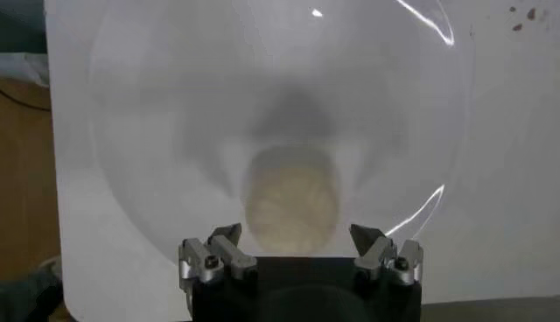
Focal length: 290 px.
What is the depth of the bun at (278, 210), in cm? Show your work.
Real size ≈ 8.5 cm
Edge pixels: (246, 210), (337, 210)
Apparent size = 337 - 246 = 91 px
Depth = focal length × real size / apparent size = 290 × 8.5 / 91 = 27.1 cm
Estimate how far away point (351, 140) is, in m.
0.270
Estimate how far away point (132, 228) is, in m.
0.260
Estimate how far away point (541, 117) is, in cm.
28.6
